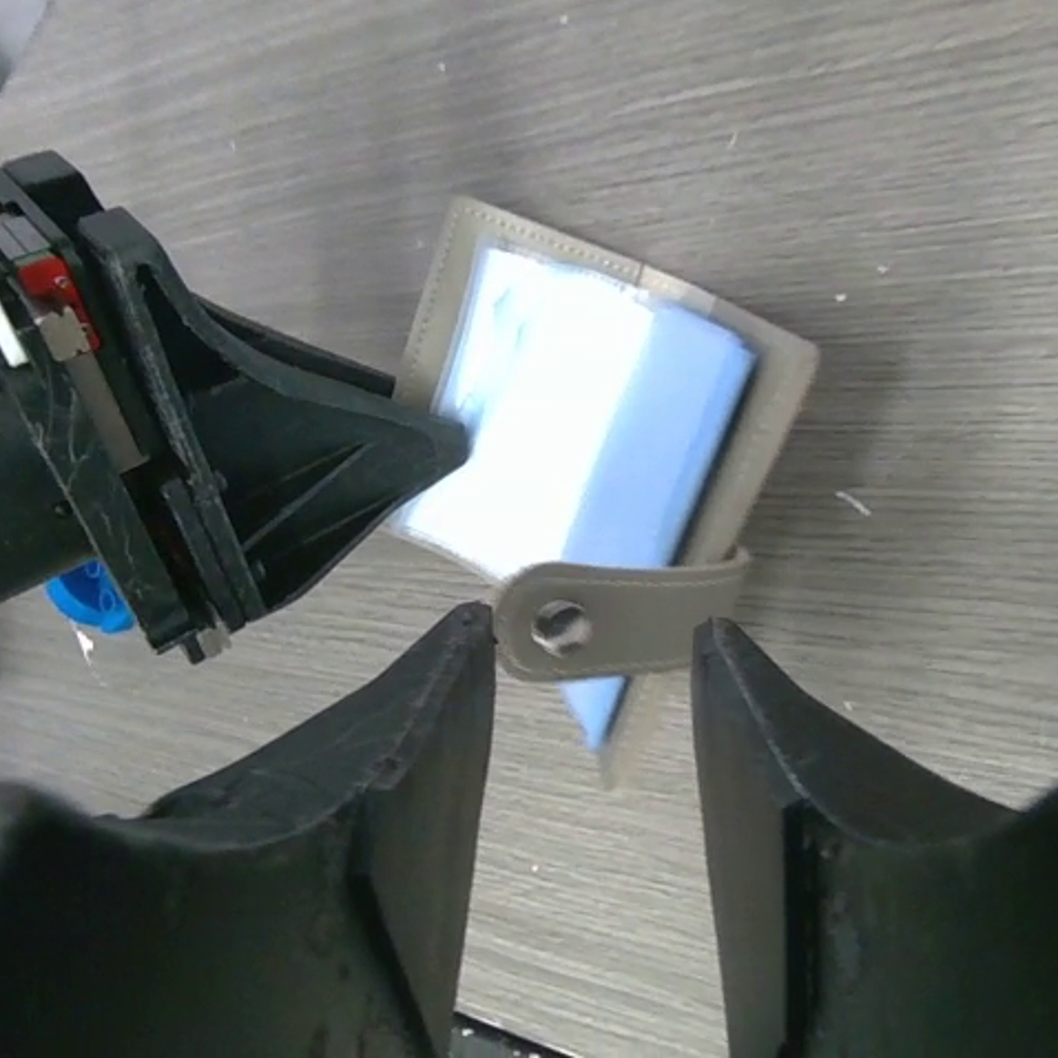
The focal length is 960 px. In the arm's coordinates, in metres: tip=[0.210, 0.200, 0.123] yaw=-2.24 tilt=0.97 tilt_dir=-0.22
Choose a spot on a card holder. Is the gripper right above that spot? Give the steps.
Card holder: at (594, 620)
Where the gripper would land: (829, 580)
Error right in the picture ≈ -0.024 m
Error up in the picture ≈ -0.004 m
Picture right, in the arm's axes = (cos(yaw), sin(yaw)) = (cos(-2.24), sin(-2.24)) = (-0.620, -0.784)
Picture up, in the arm's axes = (-sin(yaw), cos(yaw)) = (0.784, -0.620)
Move = error right × picture right + error up × picture up = -0.024 × (-0.620, -0.784) + (-0.004) × (0.784, -0.620) = (0.012, 0.021) m
Goal = tip + move = (0.210, 0.200) + (0.012, 0.021) = (0.222, 0.221) m
Length of the move = √(0.012² + 0.021²) = 0.024 m
Lined up (within 0.02 m)? 0.024 ≥ 0.02, so no
